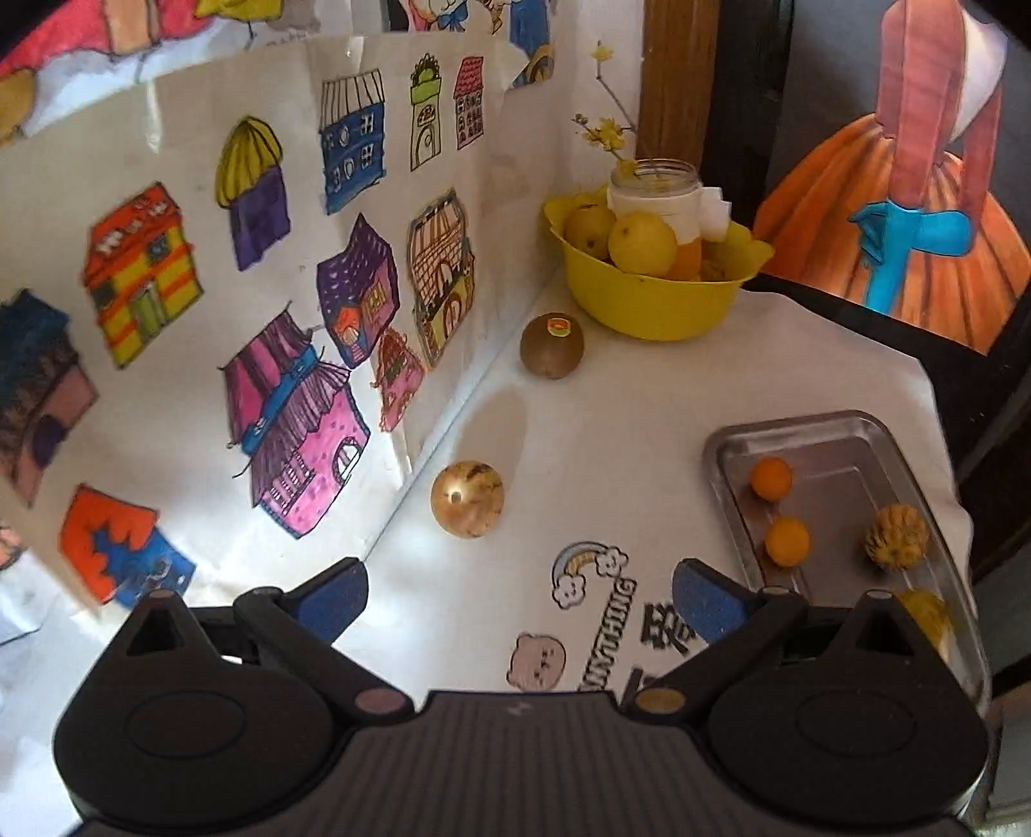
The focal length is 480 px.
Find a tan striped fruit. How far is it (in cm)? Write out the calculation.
Pixel: (467, 496)
Endpoints: (467, 460), (467, 538)
Span in the image = 538 - 460 = 78 px
True span ≈ 5.0 cm
Depth = focal length × true span / span in the image = 480 × 5.0 / 78 = 30.8 cm
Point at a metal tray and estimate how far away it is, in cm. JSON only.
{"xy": [830, 444], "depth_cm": 35.9}
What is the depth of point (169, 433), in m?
0.135
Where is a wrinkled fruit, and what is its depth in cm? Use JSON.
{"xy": [897, 545], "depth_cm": 26.0}
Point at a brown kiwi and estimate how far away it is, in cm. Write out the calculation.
Pixel: (551, 346)
Endpoints: (552, 312), (552, 380)
Span in the image = 380 - 312 = 68 px
True span ≈ 5.8 cm
Depth = focal length × true span / span in the image = 480 × 5.8 / 68 = 40.9 cm
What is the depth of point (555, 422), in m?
0.385
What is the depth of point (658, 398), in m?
0.400
